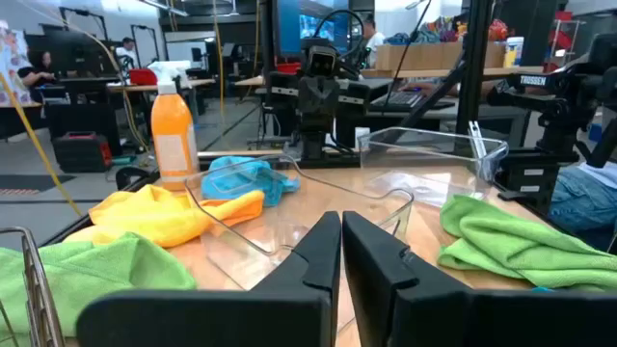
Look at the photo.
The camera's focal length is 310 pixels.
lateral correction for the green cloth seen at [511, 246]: Right
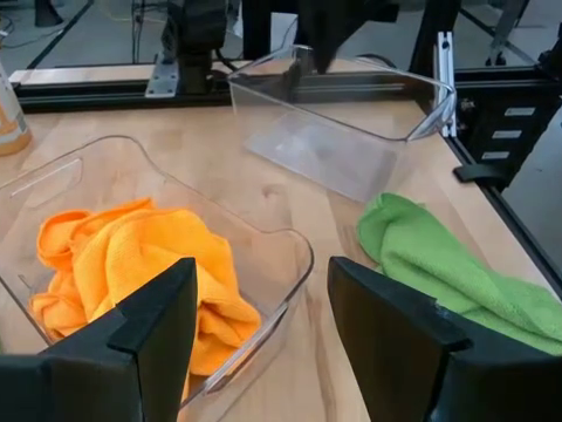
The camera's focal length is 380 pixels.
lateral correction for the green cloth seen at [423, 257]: Right
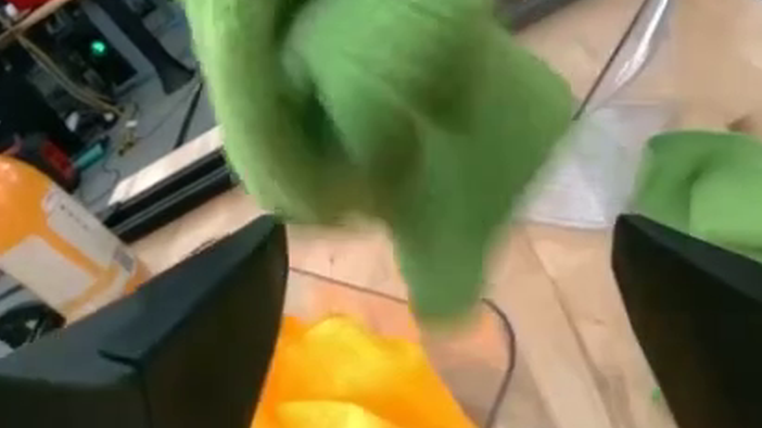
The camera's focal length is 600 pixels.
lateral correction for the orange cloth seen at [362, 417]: Left
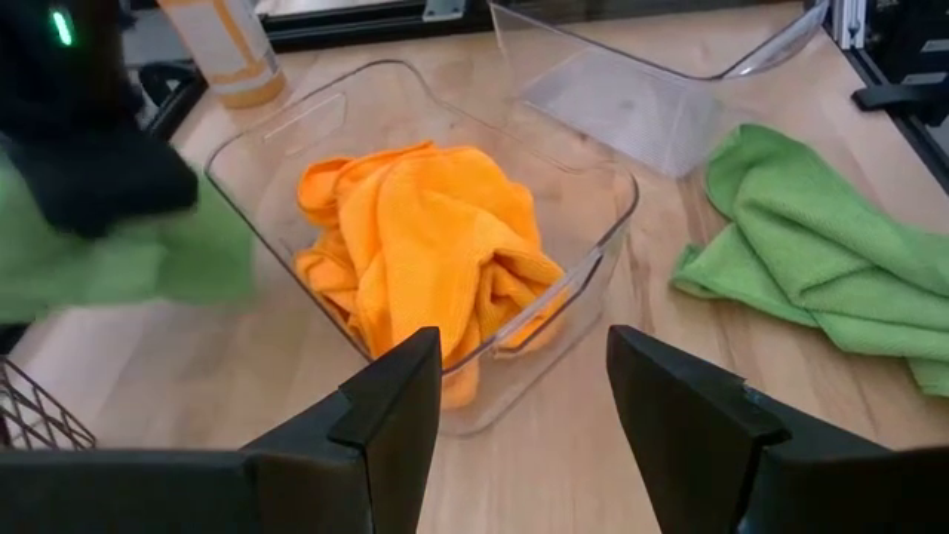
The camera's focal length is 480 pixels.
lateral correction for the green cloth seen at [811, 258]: Right
